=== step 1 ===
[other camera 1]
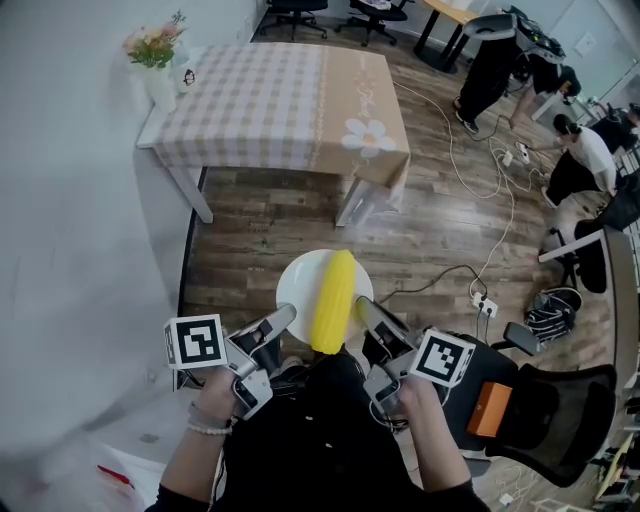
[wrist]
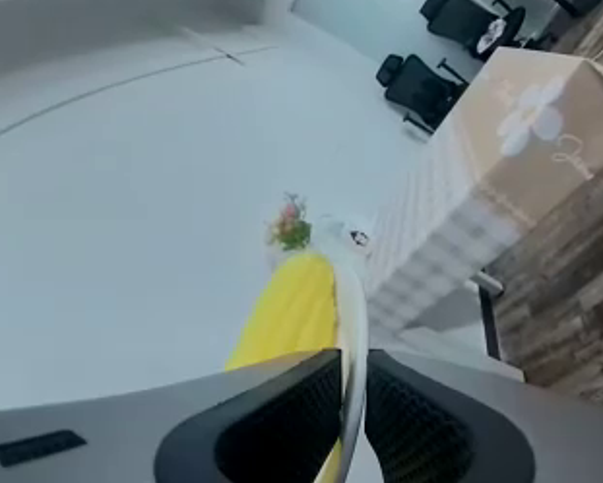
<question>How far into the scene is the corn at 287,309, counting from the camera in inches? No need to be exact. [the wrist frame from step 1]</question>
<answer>The depth is 5 in.</answer>
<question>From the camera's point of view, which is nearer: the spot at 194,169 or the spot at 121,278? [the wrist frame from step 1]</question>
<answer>The spot at 121,278, I think.</answer>
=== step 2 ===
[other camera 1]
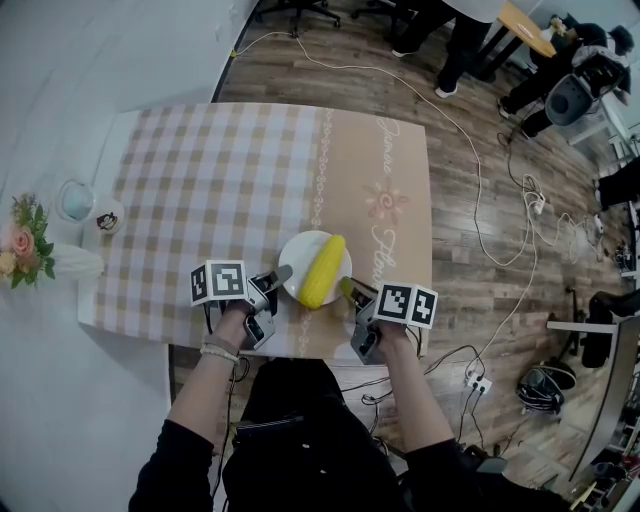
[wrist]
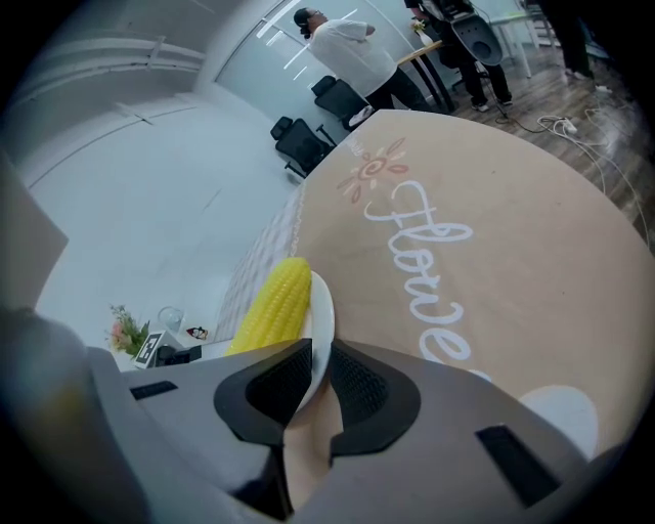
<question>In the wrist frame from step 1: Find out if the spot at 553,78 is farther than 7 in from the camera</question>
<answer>yes</answer>
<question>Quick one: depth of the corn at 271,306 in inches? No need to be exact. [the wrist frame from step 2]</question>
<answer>It's about 5 in away.</answer>
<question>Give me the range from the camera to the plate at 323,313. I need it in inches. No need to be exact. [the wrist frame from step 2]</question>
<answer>Depth: 5 in.</answer>
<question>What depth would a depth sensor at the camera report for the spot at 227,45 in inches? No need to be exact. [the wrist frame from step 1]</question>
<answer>Estimated at 84 in.</answer>
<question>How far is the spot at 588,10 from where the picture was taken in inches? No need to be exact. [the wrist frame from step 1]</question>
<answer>Its depth is about 47 in.</answer>
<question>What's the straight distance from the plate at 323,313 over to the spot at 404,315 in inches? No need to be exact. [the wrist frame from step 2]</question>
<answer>About 3 in, straight-line.</answer>
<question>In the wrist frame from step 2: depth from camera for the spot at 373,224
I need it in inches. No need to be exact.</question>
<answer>5 in or so.</answer>
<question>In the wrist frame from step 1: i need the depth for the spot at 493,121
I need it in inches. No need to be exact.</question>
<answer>Somewhere near 22 in.</answer>
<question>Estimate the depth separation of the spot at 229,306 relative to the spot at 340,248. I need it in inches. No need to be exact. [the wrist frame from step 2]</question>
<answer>That's about 11 in.</answer>
